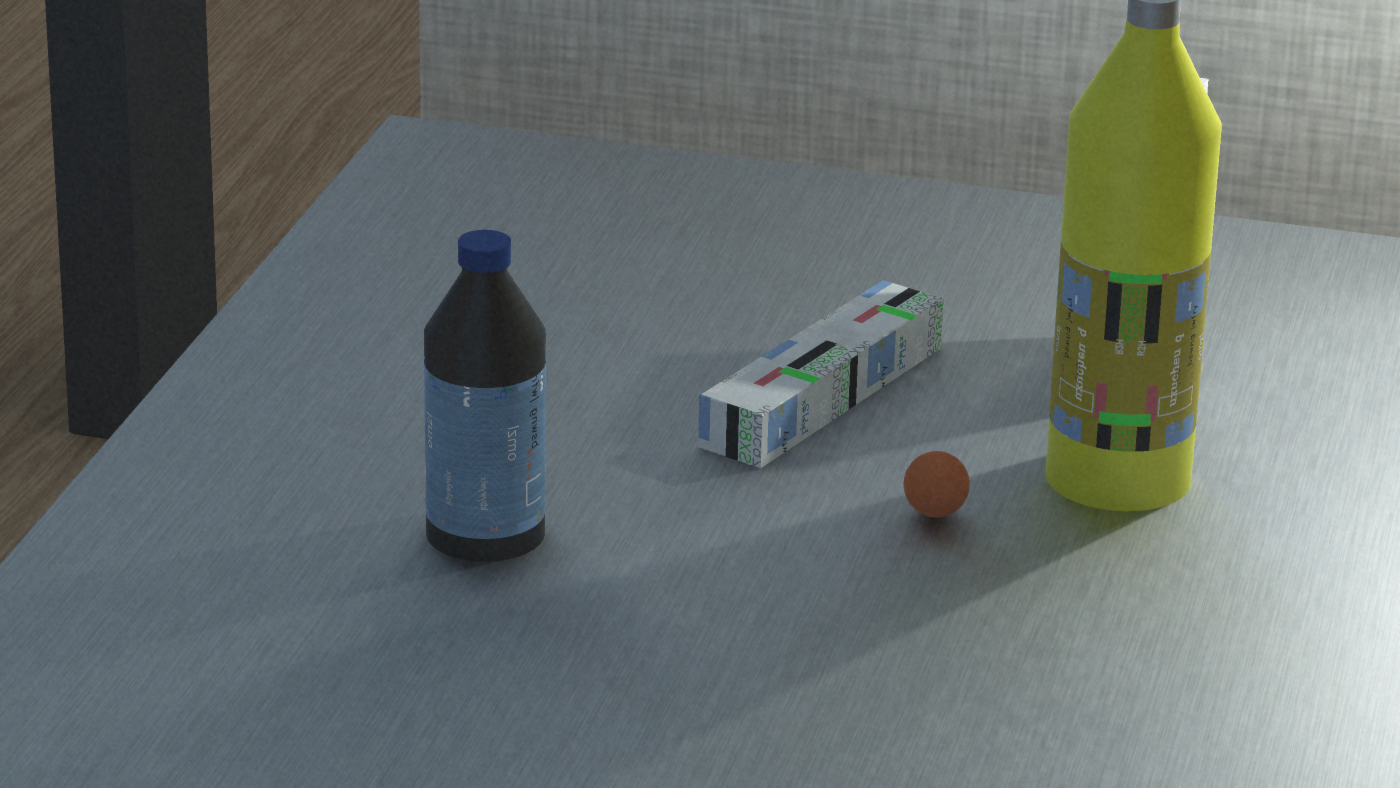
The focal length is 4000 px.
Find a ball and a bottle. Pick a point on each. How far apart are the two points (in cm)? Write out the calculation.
Ball: pixel (936, 484), depth ≈ 234.4 cm
Bottle: pixel (1133, 272), depth ≈ 231.0 cm
Offset in the image plane ≈ 16.6 cm
Depth offset = 234.4 - 231.0 = 3.4 cm
Distance = √(offset in the image plane² + depth offset²) = √(16.6² + 3.4²) = 16.9 cm
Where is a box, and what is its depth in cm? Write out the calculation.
Location: (819, 373)
Edge pixels: (796, 334), (845, 411)
Size in the image = √((845 - 796)² + (411 - 334)²) = 91 px
True size ≈ 5.8 cm
Depth = focal length × true size / size in the image = 4000 × 5.8 / 91 = 254.9 cm
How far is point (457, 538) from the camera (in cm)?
230.5
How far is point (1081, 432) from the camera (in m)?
2.37
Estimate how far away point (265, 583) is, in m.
2.28
